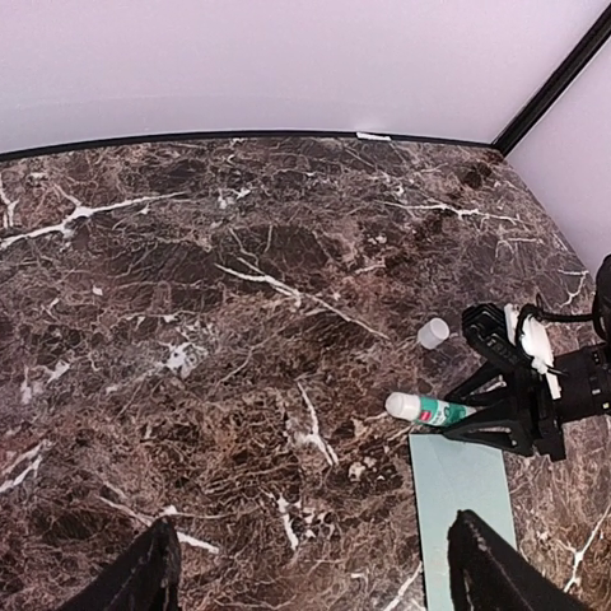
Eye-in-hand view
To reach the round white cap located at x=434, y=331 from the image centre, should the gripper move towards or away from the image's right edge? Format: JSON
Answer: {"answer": "towards"}
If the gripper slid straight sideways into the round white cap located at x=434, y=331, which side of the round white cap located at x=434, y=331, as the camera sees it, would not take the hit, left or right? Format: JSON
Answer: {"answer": "right"}
